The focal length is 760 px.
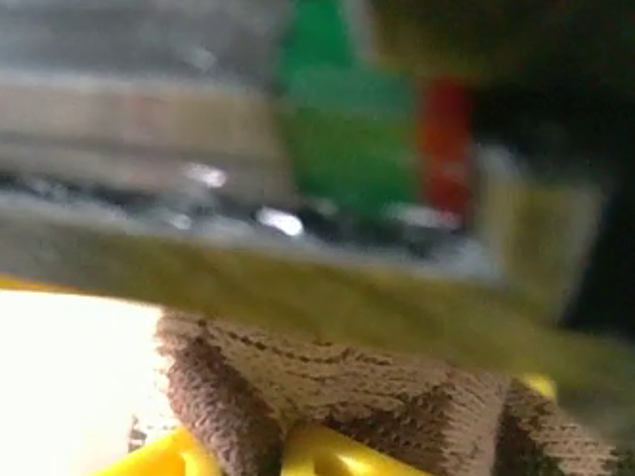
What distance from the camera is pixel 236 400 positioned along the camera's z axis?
0.084 meters

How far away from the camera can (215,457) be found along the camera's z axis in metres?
0.081

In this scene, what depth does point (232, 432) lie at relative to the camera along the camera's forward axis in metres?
0.082

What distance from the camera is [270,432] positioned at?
8.5 centimetres

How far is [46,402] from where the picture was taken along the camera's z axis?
12.6 centimetres
